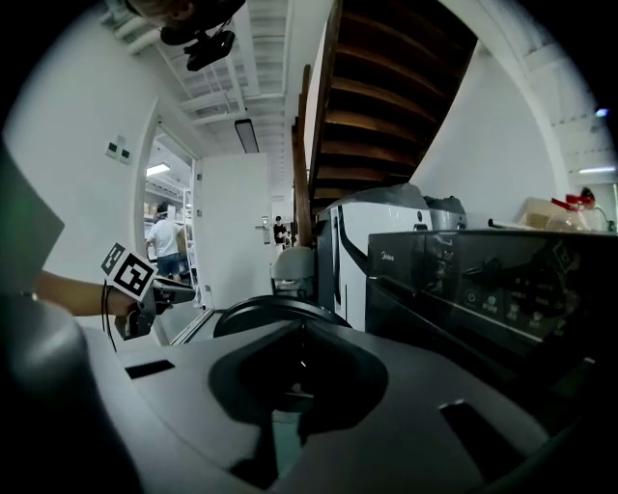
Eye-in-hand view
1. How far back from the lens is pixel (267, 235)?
Roughly 1704 millimeters from the viewpoint.
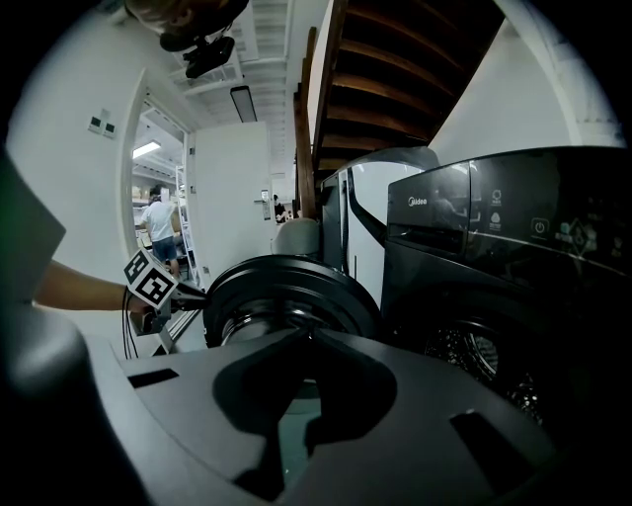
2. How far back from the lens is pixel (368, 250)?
Roughly 609 millimeters from the viewpoint.
